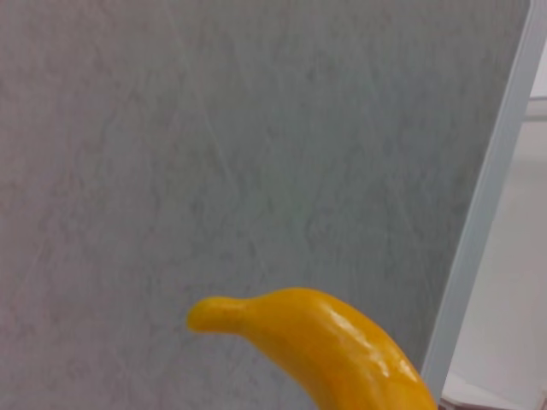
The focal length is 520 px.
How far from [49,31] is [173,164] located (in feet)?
0.581

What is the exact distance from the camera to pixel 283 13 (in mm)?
642

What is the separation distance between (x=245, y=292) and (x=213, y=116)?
22.0 centimetres

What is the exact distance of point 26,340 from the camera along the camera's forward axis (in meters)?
0.513

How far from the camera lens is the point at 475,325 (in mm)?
2505

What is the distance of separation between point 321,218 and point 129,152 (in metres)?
0.278

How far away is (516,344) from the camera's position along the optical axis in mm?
2350

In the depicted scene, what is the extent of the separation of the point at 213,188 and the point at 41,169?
18.7 cm

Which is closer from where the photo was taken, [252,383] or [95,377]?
[95,377]

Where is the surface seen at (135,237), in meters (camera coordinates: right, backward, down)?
(-0.143, -0.564, 0.033)

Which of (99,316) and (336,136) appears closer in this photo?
(99,316)

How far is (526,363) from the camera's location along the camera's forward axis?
229.8 centimetres

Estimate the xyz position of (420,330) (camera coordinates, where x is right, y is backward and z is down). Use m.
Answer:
(0.243, -0.838, 0.197)

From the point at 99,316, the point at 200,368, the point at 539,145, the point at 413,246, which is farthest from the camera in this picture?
the point at 539,145

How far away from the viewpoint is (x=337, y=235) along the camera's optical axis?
0.724m

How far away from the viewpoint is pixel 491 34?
86.0cm

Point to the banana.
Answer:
[334,350]

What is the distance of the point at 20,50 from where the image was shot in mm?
486
